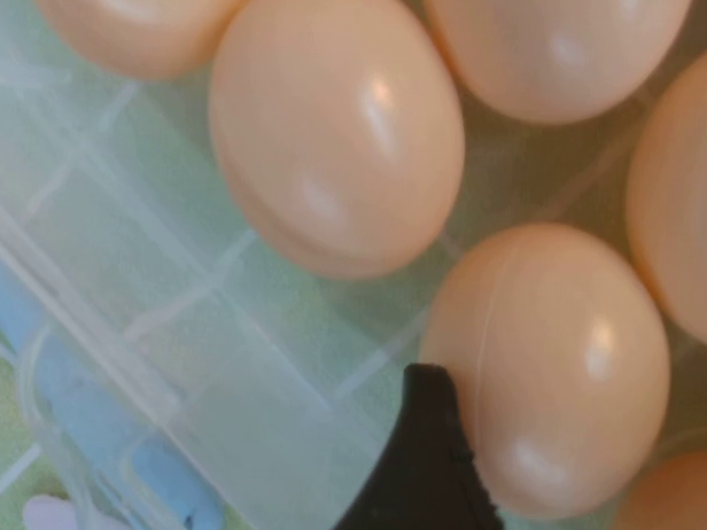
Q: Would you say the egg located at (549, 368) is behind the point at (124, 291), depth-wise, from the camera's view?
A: no
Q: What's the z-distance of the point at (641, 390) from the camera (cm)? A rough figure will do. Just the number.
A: 11
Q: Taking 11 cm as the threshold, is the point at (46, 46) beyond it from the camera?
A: yes
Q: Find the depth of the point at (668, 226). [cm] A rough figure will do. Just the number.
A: 11
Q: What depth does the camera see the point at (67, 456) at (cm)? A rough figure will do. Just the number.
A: 19
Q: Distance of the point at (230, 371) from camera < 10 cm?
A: no
